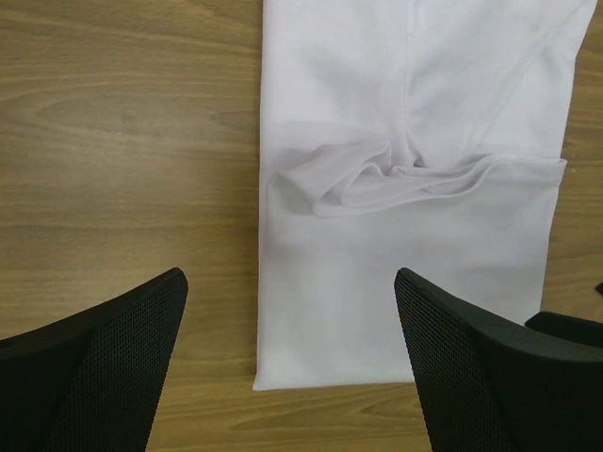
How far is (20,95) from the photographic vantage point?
20.3cm

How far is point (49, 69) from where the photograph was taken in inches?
8.01

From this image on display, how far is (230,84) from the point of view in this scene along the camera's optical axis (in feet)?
0.730

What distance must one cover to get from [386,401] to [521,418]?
0.245 m

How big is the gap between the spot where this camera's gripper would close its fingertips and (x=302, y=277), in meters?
0.099

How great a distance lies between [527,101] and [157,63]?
9.81 inches

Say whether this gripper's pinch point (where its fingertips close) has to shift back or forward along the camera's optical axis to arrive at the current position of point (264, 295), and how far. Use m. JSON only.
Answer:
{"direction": "forward", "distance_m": 0.091}

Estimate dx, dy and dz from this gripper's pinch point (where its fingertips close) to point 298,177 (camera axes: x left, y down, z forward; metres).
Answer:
(-0.003, -0.050, 0.072)

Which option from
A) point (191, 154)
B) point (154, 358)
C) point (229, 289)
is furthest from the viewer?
point (229, 289)

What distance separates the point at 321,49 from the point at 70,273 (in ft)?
0.682

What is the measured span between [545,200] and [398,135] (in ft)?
0.450

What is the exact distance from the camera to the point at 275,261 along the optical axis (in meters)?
0.243

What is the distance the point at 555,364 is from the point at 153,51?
0.235 metres

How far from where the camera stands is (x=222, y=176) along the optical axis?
0.232m

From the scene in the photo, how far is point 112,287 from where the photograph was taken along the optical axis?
23.1 centimetres

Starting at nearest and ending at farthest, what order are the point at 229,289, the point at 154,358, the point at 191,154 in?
the point at 154,358 < the point at 191,154 < the point at 229,289

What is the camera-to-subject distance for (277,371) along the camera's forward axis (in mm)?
242

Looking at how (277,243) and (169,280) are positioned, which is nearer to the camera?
(169,280)

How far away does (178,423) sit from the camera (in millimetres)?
257

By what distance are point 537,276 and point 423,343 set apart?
22.9cm

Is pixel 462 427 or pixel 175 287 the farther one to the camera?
pixel 175 287

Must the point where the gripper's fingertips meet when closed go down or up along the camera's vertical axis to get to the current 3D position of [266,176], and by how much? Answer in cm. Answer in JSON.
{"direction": "up", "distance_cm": 5.3}

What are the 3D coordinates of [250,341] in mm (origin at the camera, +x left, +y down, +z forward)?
(37, 77, 255)

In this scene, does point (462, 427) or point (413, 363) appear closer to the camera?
point (462, 427)

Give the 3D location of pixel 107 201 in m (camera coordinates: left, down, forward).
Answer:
(0.119, -0.018, 0.221)

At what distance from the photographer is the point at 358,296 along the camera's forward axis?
257 mm

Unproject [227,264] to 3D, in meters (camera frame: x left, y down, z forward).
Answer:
(0.050, 0.022, 0.242)
